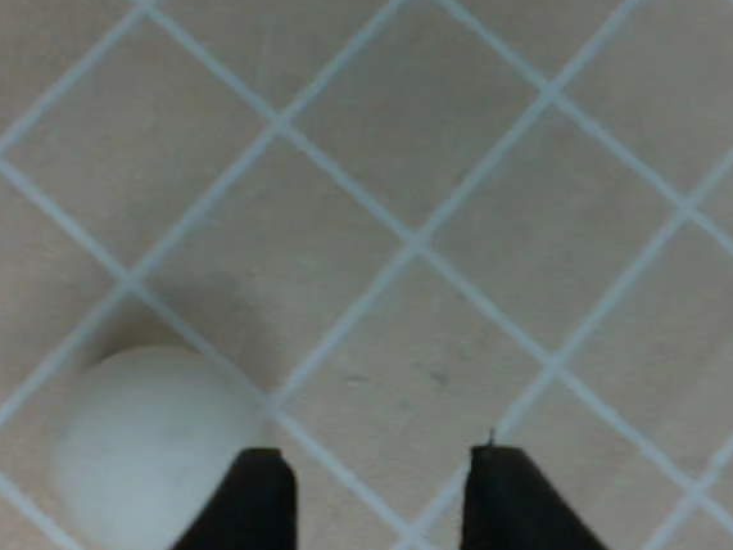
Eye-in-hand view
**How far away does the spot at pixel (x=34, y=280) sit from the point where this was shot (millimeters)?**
241 millimeters

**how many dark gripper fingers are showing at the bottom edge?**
two of them

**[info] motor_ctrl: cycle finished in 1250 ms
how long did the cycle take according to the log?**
1250 ms

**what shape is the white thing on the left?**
it looks round, like a ball or dome.

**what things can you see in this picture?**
a round white object, two dark gripper fingers and a tan surface with pale crossing lines.

